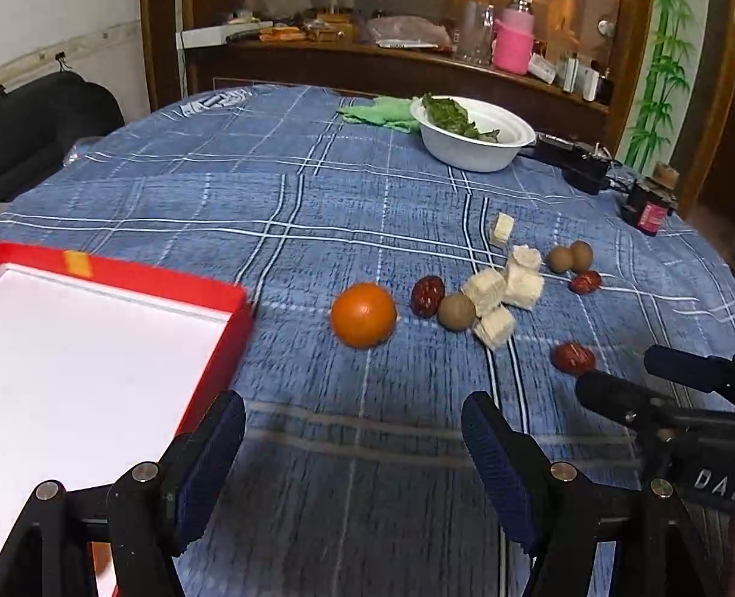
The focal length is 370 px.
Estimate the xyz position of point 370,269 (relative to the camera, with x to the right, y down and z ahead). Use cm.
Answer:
(0.2, -1.9, 23.9)

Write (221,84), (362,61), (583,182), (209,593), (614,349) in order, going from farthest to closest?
(221,84) > (362,61) > (583,182) > (614,349) > (209,593)

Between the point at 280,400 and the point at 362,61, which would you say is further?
the point at 362,61

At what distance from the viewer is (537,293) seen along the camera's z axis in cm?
21.8

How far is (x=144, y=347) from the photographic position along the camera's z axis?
173mm

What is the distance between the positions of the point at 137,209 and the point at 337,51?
26.20 inches

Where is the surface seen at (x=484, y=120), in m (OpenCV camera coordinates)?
(0.153, -0.230, 0.419)

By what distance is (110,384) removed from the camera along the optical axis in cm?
15.3

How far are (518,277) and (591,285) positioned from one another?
0.079 meters

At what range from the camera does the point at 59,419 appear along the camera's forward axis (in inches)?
5.13

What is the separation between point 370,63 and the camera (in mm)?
697

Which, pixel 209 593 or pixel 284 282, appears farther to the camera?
pixel 284 282

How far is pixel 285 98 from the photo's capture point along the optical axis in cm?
50.8

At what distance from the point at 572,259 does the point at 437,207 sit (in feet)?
0.408

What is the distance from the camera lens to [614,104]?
57.0 cm

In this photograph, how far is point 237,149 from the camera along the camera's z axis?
0.376 metres

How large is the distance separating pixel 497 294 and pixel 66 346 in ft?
0.866

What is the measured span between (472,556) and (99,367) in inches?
8.09

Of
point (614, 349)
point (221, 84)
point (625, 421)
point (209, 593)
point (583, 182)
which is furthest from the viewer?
point (221, 84)

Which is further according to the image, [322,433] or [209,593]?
[322,433]

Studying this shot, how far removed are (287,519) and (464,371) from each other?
4.58 inches

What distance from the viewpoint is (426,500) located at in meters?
0.138

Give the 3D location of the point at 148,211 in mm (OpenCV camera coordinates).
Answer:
(-191, -77, 274)
